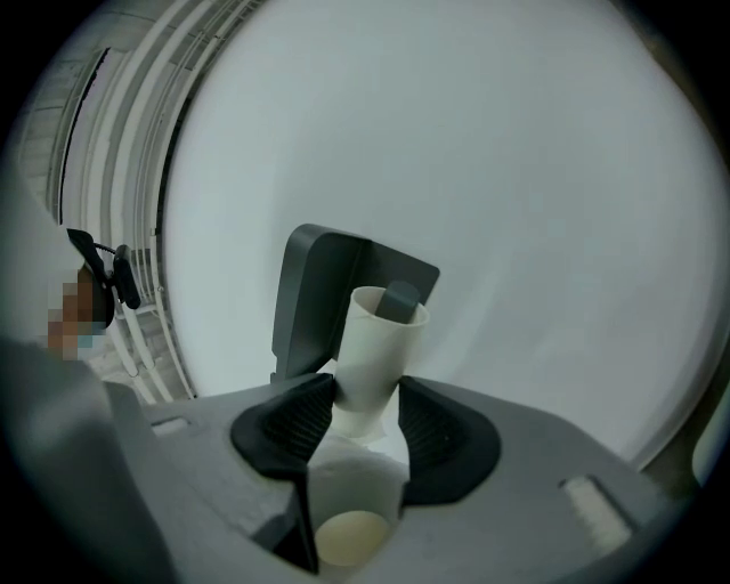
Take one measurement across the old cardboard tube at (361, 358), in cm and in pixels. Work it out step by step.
Physical size ≈ 3.7 cm
Opposite edges: (340, 349), (400, 377)
Apparent size = √((400 − 340)² + (377 − 349)²) = 66 px
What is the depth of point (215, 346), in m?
0.459
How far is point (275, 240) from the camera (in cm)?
25.4
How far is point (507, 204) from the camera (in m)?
0.133
